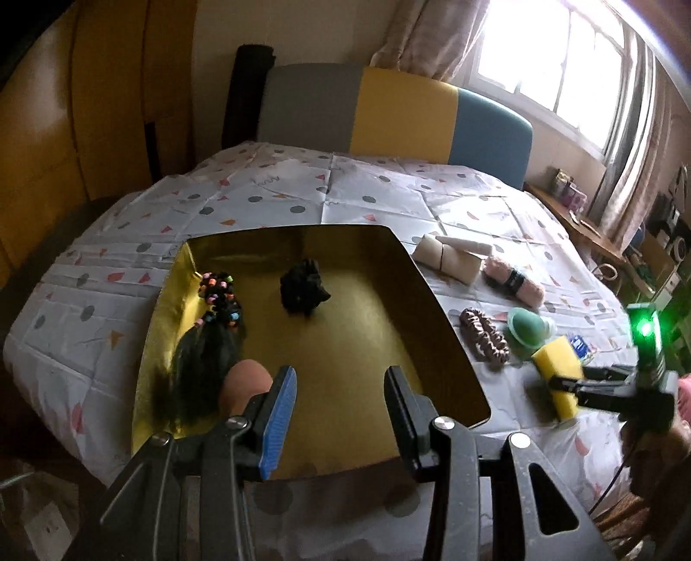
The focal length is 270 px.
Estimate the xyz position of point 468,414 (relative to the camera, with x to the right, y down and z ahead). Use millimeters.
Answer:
(111, 98, 194)

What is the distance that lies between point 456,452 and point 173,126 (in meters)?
1.475

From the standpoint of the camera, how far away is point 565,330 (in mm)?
341

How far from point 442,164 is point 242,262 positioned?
0.823 m

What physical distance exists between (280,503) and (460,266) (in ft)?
1.228

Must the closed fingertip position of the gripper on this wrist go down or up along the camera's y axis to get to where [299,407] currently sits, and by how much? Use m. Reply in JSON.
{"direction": "down", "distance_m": 0.060}

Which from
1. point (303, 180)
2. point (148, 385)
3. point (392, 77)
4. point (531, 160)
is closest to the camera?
point (148, 385)

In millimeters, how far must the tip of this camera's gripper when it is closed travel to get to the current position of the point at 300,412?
113

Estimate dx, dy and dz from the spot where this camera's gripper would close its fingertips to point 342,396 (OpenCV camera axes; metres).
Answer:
(0.003, 0.053, 0.103)

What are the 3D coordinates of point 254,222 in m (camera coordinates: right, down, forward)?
(-0.144, -0.133, 0.419)

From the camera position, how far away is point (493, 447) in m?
0.065

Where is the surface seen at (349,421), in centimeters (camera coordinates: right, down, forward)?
(0.9, 10.6, 21.7)

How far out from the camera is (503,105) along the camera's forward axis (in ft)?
2.349

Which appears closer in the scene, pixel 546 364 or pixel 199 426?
pixel 199 426

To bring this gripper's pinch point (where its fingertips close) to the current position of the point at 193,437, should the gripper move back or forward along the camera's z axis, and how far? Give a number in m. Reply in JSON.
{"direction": "back", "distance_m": 0.061}

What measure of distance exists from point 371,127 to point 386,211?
0.568 m

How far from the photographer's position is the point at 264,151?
0.702 metres

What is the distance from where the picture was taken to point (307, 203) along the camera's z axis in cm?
47.7

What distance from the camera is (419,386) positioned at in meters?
0.246

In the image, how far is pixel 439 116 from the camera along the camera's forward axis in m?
0.765

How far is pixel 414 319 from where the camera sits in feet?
0.957

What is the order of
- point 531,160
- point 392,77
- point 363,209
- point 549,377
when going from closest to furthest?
1. point 549,377
2. point 363,209
3. point 392,77
4. point 531,160

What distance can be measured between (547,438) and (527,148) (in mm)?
1109

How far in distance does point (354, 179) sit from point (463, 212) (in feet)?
0.906

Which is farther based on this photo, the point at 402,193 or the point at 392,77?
the point at 392,77

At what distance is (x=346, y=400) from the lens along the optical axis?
9.09 inches

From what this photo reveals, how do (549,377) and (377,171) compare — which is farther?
(377,171)
